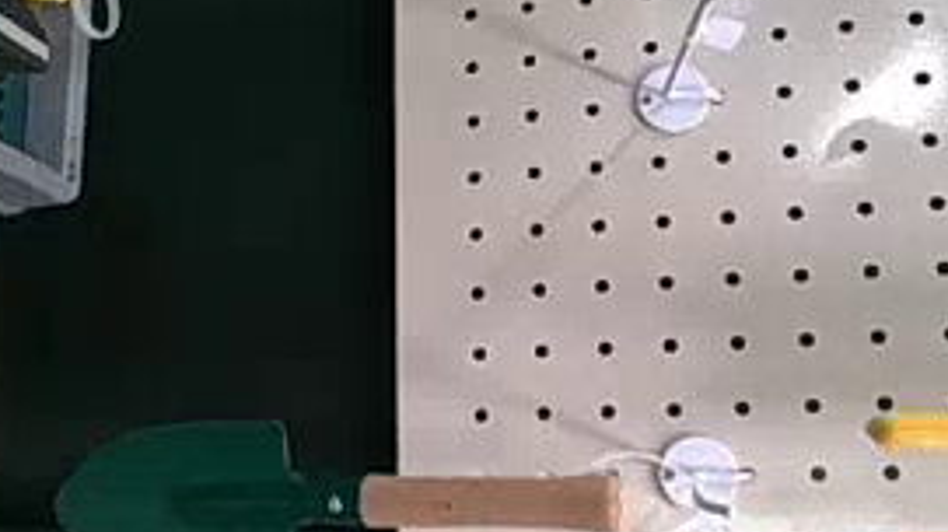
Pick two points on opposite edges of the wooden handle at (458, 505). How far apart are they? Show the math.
Actual size ≈ 8.7 cm
Edges: (362, 505), (620, 505)
Size in the image = 620 − 362 = 258 px
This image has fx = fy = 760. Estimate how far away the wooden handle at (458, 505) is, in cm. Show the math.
Depth = focal length × actual size / size in the image = 760 × 8.7 / 258 = 25.6 cm
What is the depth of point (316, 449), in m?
0.393
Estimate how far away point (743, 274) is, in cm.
34.0
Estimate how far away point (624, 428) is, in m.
0.341
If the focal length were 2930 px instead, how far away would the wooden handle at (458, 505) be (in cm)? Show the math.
Depth = focal length × actual size / size in the image = 2930 × 8.7 / 258 = 98.8 cm
